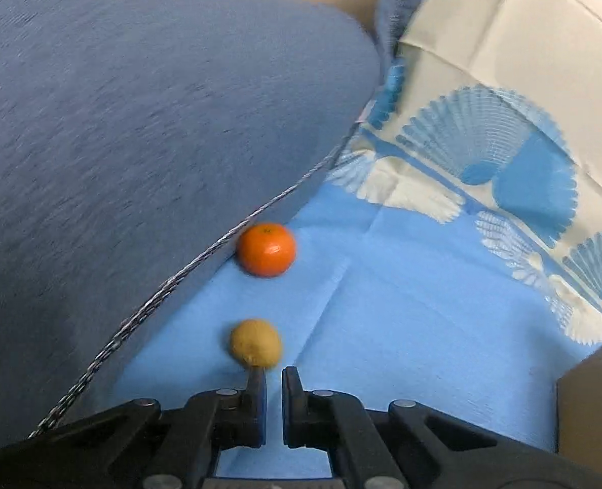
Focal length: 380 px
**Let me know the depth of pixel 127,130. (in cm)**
Approximately 9.4 cm.

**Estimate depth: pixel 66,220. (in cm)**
Approximately 8.2 cm.

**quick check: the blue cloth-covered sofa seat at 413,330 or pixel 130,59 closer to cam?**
Pixel 130,59.

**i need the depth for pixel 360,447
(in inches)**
Approximately 2.8 in.

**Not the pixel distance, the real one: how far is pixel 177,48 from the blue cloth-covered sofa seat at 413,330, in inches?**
Approximately 9.5 in.

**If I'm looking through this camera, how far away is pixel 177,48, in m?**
Approximately 0.114 m.

